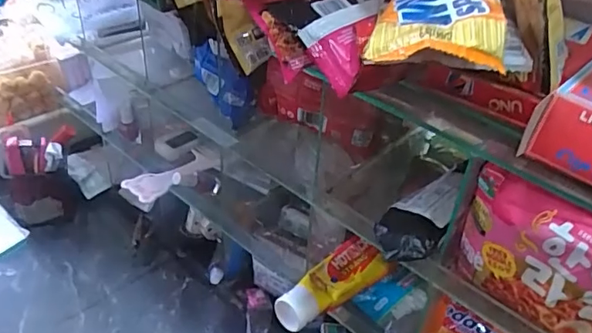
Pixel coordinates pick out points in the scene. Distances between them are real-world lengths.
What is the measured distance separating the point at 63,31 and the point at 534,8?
0.586 meters

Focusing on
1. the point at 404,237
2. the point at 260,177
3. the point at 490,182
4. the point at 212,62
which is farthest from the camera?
the point at 260,177

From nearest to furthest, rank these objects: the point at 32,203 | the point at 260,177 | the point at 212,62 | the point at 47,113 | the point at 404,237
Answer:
the point at 404,237 → the point at 212,62 → the point at 260,177 → the point at 32,203 → the point at 47,113

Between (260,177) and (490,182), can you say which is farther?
(260,177)

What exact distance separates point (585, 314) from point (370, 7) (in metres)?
0.268

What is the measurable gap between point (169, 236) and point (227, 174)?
0.475ft

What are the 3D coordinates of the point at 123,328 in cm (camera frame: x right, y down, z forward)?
(-20.6, 19.4, 63.7)

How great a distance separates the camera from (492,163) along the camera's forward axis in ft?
1.120

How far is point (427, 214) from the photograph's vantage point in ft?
1.322

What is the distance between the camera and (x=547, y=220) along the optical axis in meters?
0.314

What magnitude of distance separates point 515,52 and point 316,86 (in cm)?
22.5

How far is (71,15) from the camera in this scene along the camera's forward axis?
704 mm

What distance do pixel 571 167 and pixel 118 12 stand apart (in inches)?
24.21

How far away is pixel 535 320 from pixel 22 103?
754 millimetres

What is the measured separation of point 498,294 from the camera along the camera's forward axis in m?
0.363

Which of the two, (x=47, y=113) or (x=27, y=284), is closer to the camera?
(x=27, y=284)

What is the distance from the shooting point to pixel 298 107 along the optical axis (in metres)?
0.511

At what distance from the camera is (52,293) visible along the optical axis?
67.0cm

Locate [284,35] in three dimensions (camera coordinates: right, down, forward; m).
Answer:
(-0.008, -0.098, 0.383)

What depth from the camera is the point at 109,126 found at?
0.710 meters

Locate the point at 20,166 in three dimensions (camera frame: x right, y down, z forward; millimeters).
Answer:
(-362, -1, 703)

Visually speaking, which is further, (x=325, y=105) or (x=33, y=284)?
(x=33, y=284)

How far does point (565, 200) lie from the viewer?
30.6 centimetres
